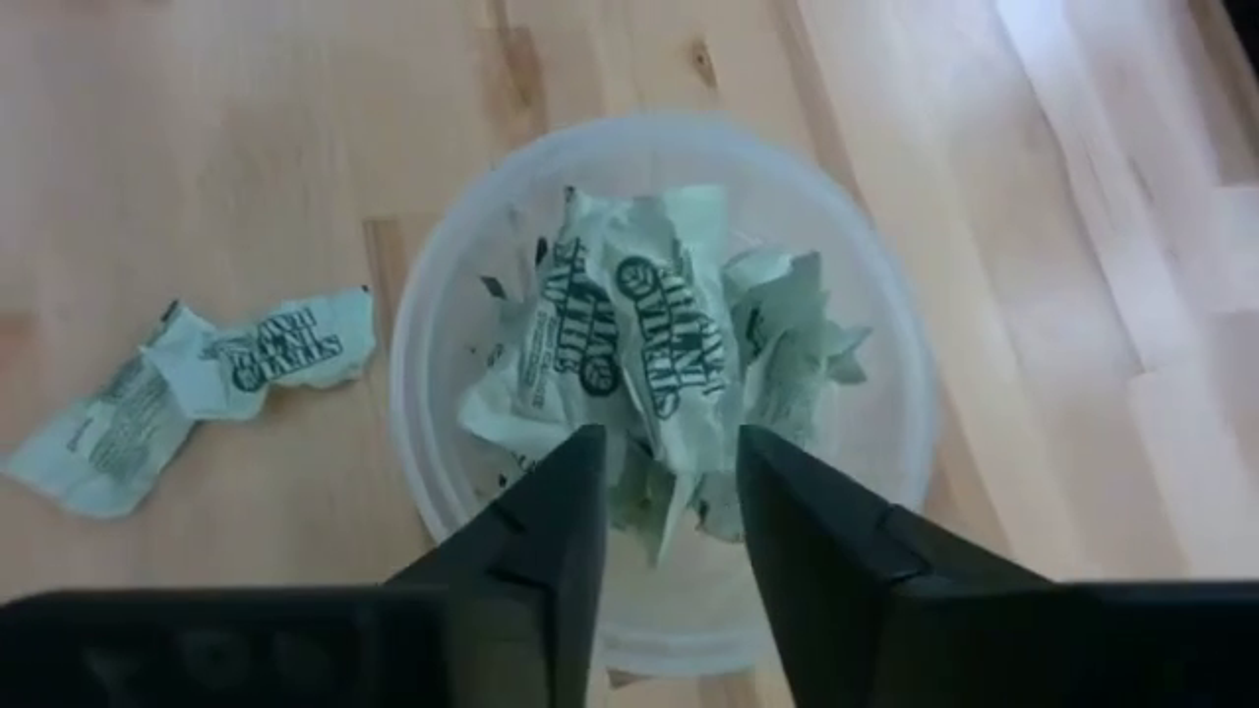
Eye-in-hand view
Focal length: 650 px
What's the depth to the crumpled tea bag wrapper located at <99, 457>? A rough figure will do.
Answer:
Approx. 7 inches.
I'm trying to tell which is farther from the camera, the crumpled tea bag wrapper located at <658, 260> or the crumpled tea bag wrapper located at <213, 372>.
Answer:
The crumpled tea bag wrapper located at <213, 372>.
